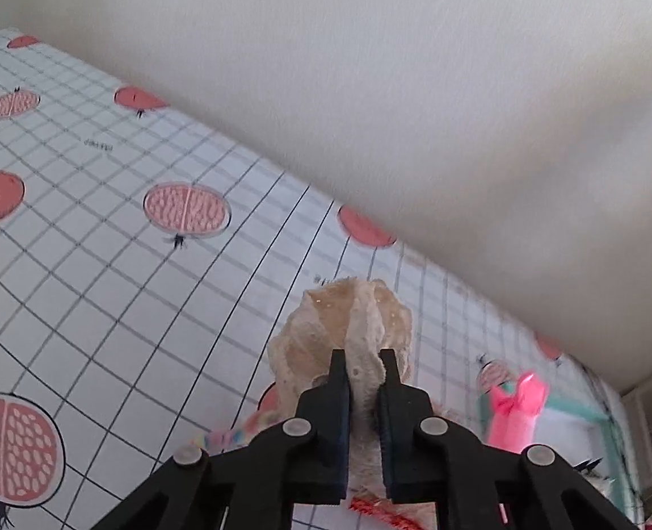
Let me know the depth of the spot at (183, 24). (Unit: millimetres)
about 325 millimetres
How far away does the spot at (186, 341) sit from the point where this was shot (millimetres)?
about 191 millimetres
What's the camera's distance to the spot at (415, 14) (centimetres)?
about 27.3 centimetres
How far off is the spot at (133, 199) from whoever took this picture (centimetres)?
about 23.4 centimetres
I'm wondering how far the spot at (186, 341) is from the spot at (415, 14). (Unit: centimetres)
about 34.7 centimetres
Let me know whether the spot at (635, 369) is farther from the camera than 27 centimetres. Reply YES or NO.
YES
